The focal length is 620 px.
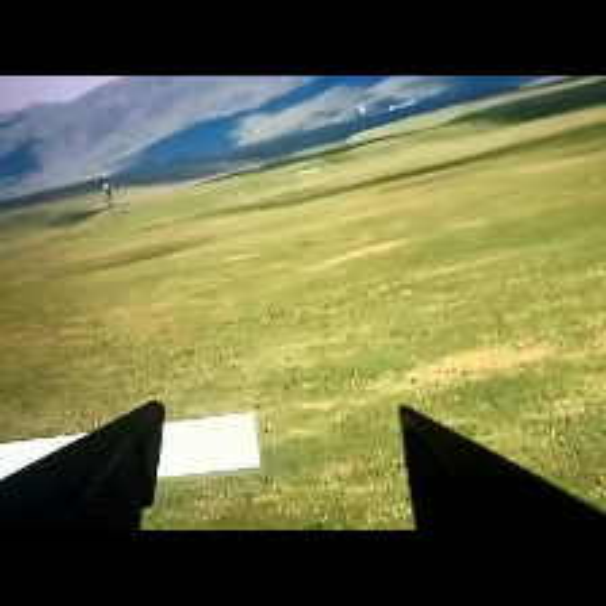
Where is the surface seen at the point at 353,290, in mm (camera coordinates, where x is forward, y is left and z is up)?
(406, -59, 30)

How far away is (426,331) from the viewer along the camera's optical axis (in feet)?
1.312

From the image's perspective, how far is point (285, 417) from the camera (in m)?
0.416

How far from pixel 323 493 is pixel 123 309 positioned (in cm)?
18.6

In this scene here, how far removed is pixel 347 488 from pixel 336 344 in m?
0.095

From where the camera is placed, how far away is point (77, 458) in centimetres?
12.5

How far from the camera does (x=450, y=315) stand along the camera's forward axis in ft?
1.302

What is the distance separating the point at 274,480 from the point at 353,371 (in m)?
0.090

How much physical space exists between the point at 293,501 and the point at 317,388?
0.256 feet

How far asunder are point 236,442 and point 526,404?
0.188m

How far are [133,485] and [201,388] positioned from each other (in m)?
0.281

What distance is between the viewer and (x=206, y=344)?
1.389ft

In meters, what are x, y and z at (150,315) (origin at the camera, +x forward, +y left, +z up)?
(0.429, 0.078, 0.015)

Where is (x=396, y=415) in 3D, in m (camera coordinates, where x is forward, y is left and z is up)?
(0.403, -0.087, -0.051)

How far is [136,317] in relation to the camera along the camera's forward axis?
43.1 cm

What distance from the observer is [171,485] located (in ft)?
1.404

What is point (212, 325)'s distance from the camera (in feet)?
1.386

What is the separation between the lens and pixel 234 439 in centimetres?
42.2
